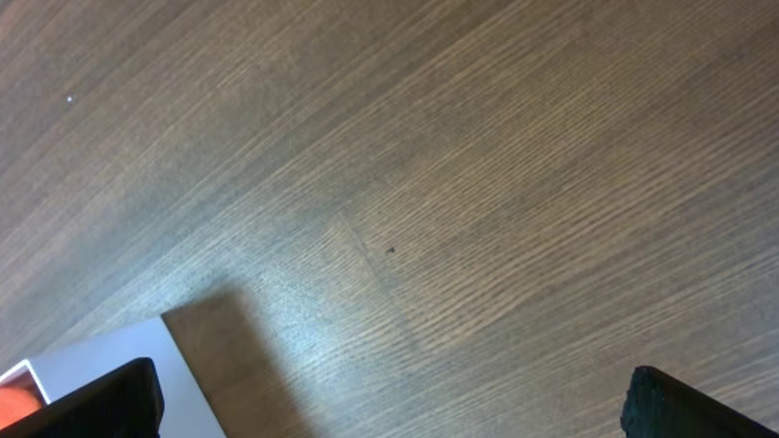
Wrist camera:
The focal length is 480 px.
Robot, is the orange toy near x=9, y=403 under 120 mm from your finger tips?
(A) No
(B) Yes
A

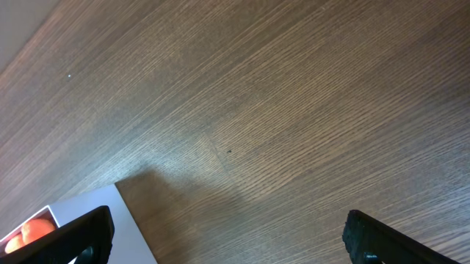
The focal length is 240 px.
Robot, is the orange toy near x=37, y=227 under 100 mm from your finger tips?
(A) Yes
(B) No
B

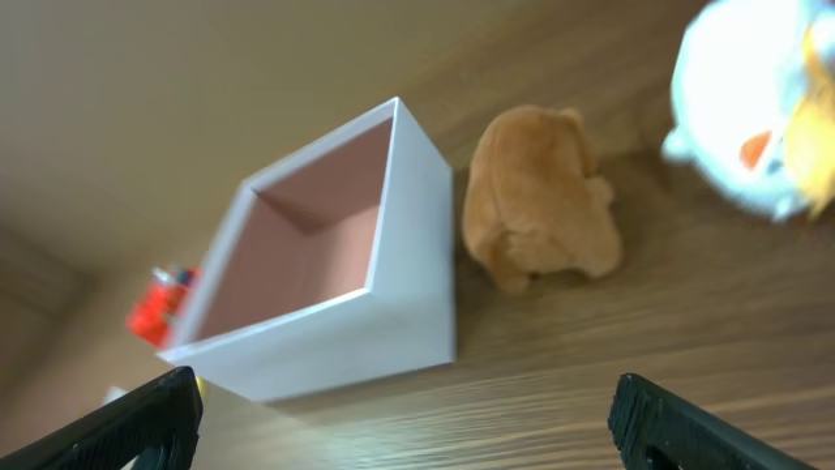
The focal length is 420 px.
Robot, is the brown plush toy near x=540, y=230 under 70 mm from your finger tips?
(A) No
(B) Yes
A

